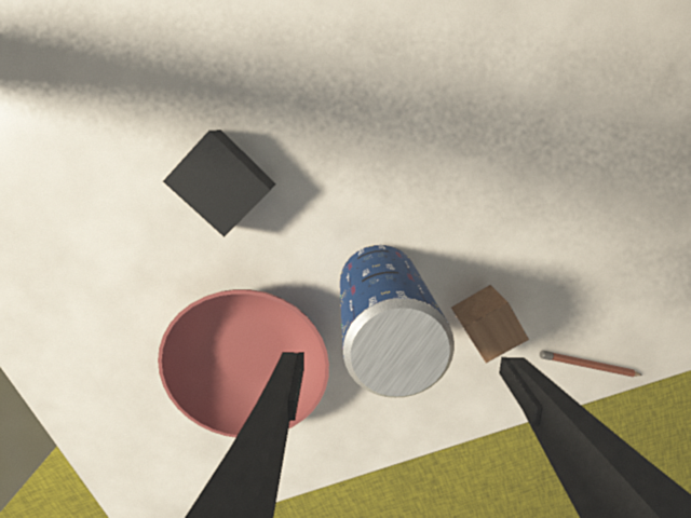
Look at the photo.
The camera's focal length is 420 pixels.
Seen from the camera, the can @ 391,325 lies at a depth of 24 cm.
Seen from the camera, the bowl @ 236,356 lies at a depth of 37 cm.
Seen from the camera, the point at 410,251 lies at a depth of 35 cm.
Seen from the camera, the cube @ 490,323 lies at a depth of 33 cm.
